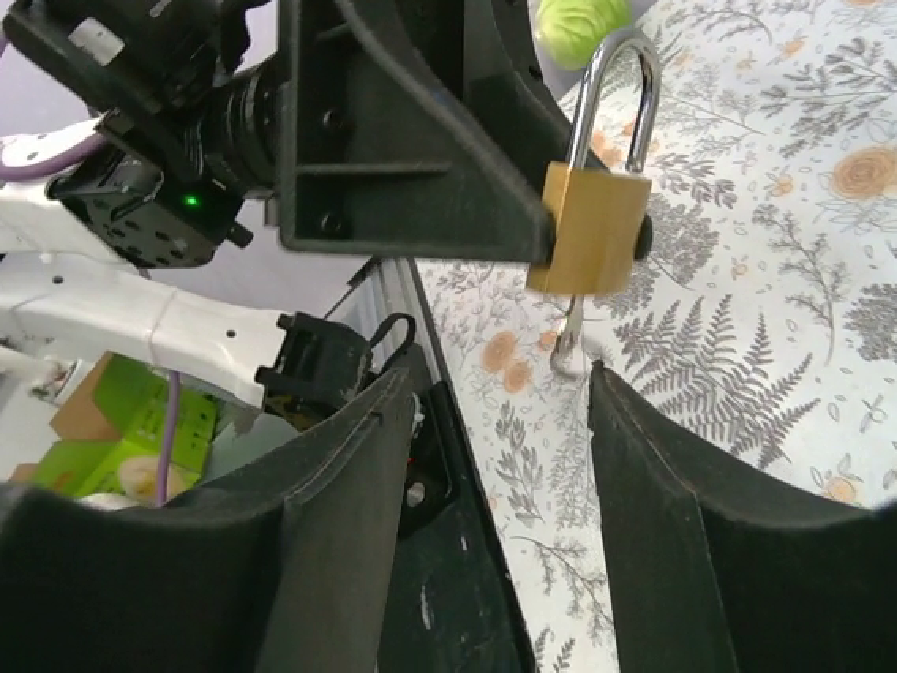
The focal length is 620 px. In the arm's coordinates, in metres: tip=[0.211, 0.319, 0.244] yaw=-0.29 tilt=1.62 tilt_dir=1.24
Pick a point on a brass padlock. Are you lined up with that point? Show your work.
Brass padlock: at (597, 206)
Spot straight below the gripper: (840, 614)
Gap right in the image ≈ 0.037 m, after correcting for the viewing angle (in raw pixels, the point is left of the landing spot)
Gap up in the image ≈ 0.029 m
Image right, in the arm's axes = (cos(yaw), sin(yaw)) = (cos(-0.29), sin(-0.29)) = (0.958, -0.286)
Image up, in the arm's axes = (-sin(yaw), cos(yaw)) = (0.286, 0.958)
Move = gap right × image right + gap up × image up = 0.037 × (0.958, -0.286) + 0.029 × (0.286, 0.958) = (0.044, 0.017) m
Target = tip + move = (0.211, 0.319) + (0.044, 0.017) = (0.255, 0.336) m
Length of the move = √(0.044² + 0.017²) = 0.047 m
Lined up (within 0.02 m)? 0.047 ≥ 0.02, so no
